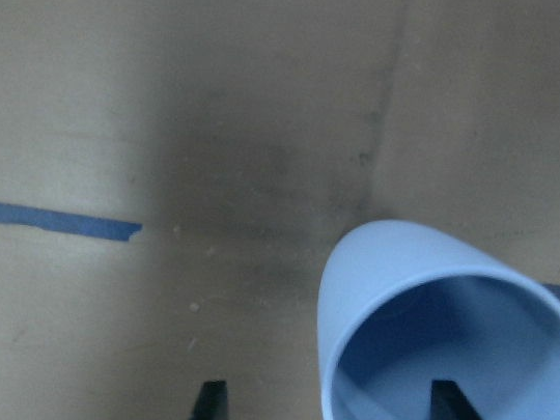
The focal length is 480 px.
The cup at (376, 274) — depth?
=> ~0.150 m
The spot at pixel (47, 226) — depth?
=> ~0.236 m
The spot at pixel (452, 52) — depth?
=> ~0.217 m
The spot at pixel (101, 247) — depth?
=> ~0.238 m
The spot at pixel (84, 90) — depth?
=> ~0.222 m
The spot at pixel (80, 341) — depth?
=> ~0.250 m
